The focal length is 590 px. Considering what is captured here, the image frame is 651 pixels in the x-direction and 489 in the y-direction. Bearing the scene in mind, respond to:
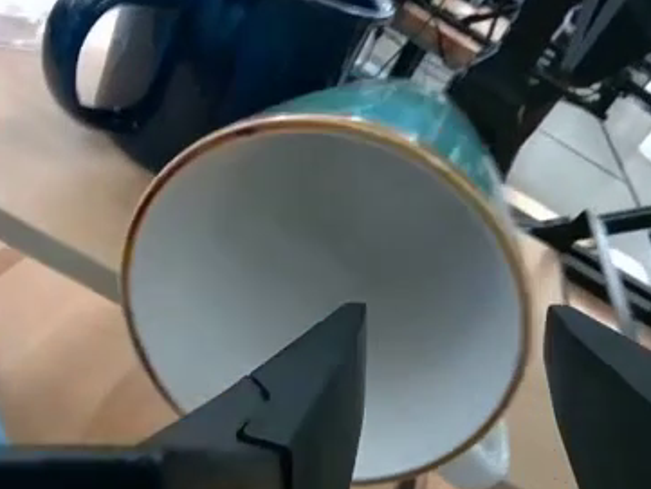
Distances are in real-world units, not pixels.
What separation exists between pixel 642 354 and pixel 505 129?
0.60 meters

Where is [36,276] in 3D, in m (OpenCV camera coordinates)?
(-0.164, 0.019, 0.365)

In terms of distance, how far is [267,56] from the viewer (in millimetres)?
197

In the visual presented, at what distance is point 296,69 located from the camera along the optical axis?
0.20 m

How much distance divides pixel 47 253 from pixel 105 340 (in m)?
0.17

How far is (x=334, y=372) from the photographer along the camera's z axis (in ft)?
0.26

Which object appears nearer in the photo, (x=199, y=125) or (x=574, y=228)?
(x=199, y=125)

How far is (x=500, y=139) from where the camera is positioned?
25.36 inches

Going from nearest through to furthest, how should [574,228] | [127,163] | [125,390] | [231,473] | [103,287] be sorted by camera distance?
[231,473]
[103,287]
[127,163]
[125,390]
[574,228]

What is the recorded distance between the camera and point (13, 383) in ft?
1.02

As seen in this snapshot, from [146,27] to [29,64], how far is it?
0.275 feet

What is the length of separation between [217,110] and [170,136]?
23mm

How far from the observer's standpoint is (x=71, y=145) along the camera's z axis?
0.23 meters

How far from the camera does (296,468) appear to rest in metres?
0.07

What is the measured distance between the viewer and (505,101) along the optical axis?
0.62m

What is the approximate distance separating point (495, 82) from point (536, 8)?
8.7cm

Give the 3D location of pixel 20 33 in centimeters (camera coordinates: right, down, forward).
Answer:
(-13.0, -9.1, 27.0)

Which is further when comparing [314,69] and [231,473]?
[314,69]

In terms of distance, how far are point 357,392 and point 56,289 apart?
1.024ft

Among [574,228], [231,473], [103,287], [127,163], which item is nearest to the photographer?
[231,473]

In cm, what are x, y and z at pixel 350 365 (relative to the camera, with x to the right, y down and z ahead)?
(0.4, 1.8, 8.9)

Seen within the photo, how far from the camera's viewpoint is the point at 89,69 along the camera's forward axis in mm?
273

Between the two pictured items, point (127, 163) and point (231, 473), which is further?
point (127, 163)
